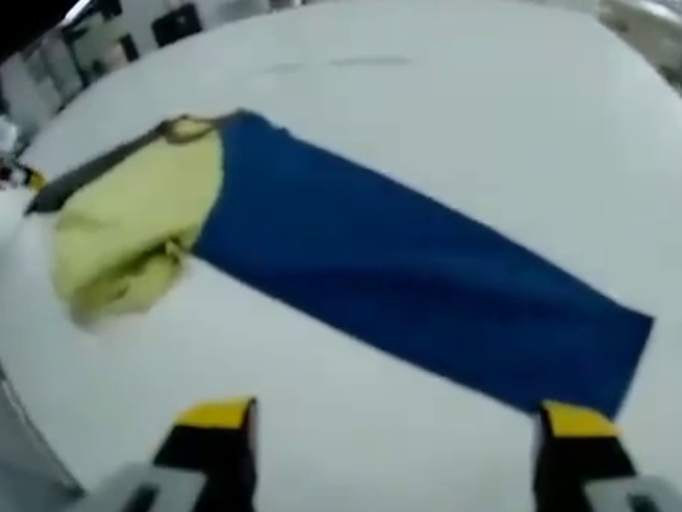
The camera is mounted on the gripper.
[request] I'd like the distance from the camera to the surface at x=197, y=272. (Unit: centimetres) A rough figure will do. Answer in a sentence.
[reply] The surface at x=197, y=272 sits 24 cm from the camera.
[request] In this picture, how far from the camera is the surface at x=499, y=183? (Unit: centimetres) A rough figure will do. Answer in a sentence.
[reply] The estimated depth of the surface at x=499, y=183 from the camera is 23 cm.
[request] How far does the camera sit from the blue template strip seen at x=407, y=267? (Unit: centimetres) A rough figure will do. Answer in a sentence.
[reply] The blue template strip seen at x=407, y=267 lies at roughly 20 cm from the camera.
[request] If you measured straight from the blue template strip seen at x=407, y=267 to the surface at x=577, y=27 with a ruler, what would you get? (Unit: centimetres) A rough figure will do. Answer in a sentence.
[reply] Going straight from the blue template strip seen at x=407, y=267 to the surface at x=577, y=27 covers 78 cm.
